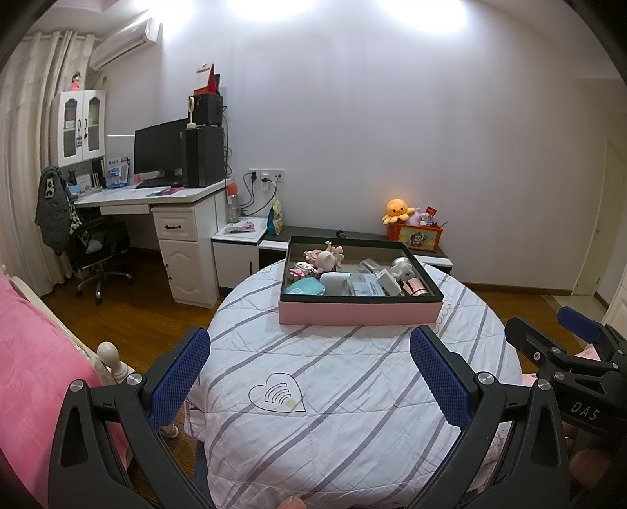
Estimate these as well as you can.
[request] what is distance of point (280, 163) to the camera
No need to be exact. Tell me briefly.
[reply] It's roughly 1.5 m from the lens.
[request] At what distance from the camera does point (163, 291) appear? No need to be exact. Tell me briefly.
[reply] Maybe 1.5 m.
[request] Would point (458, 203) be more than 1.1 m from the camera in this shot?
[reply] yes
[request] Let me know the depth of point (475, 150). No need to be exact. Tell me briefly.
[reply] 1.3 m from the camera.
[request] Can you tell how far point (141, 260) is from the camera? No need to be exact. Tell me briefly.
[reply] Approximately 1.9 m.
